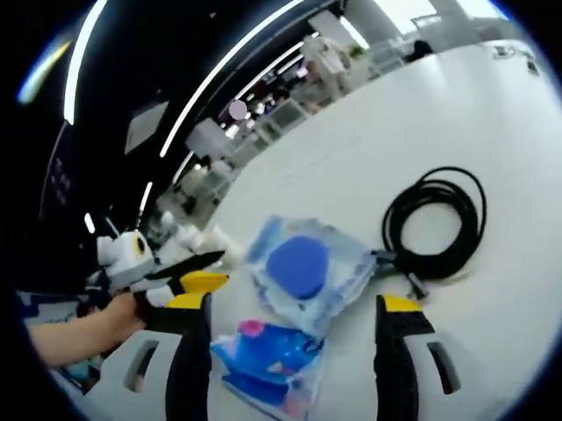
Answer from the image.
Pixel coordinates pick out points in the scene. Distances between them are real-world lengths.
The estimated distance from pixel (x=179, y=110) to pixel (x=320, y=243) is 484 cm.
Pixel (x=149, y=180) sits 441 cm from the camera.
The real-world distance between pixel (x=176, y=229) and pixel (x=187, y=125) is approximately 581 cm.
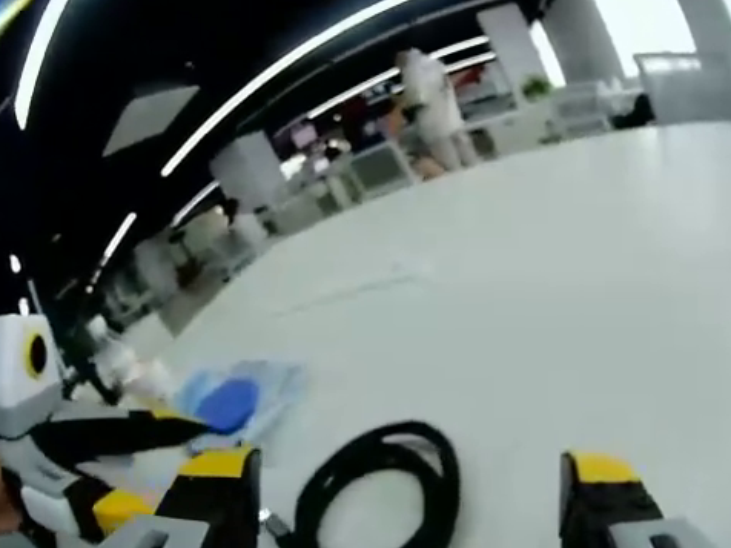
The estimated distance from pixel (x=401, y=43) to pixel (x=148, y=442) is 591 cm.
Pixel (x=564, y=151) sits 63 cm from the camera.
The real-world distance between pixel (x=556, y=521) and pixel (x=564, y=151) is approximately 78 cm.
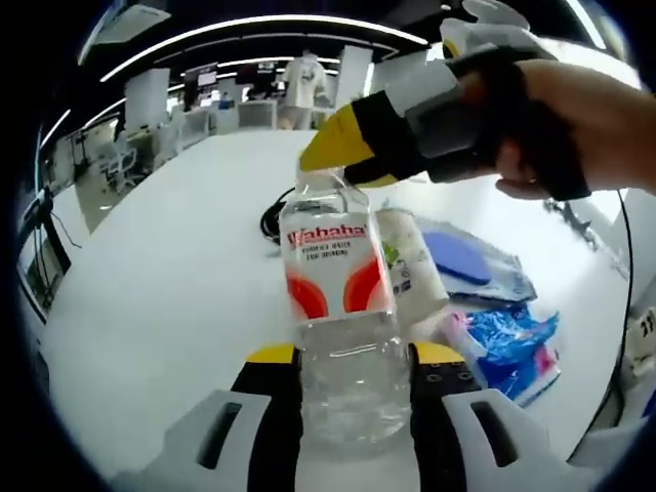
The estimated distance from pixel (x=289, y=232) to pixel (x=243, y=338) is 10 cm.
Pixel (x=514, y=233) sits 36 cm from the camera.
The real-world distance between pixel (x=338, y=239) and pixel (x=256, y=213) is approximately 21 cm.
